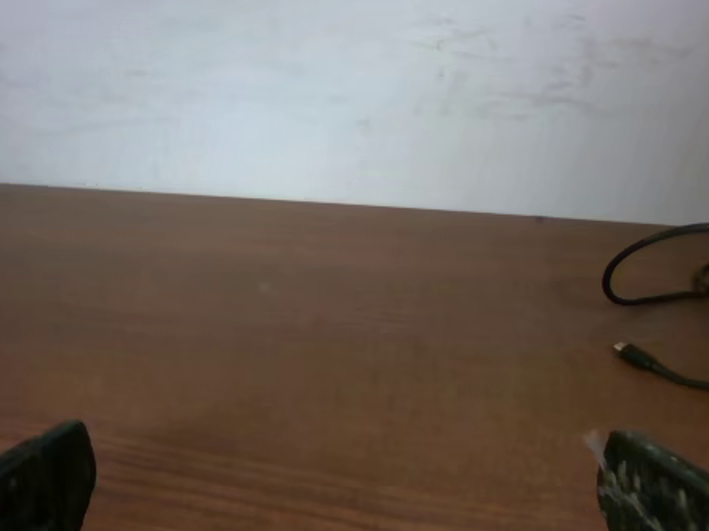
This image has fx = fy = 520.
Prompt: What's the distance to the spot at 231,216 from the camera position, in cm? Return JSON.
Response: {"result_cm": 60.1}

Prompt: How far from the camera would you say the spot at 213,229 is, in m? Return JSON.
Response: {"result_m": 0.570}

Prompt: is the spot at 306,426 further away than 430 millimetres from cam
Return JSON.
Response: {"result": false}

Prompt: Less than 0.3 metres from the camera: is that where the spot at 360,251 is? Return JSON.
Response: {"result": false}

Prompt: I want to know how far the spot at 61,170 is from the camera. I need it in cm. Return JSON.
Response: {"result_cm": 66.9}

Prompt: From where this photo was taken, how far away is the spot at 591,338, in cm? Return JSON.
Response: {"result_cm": 40.5}

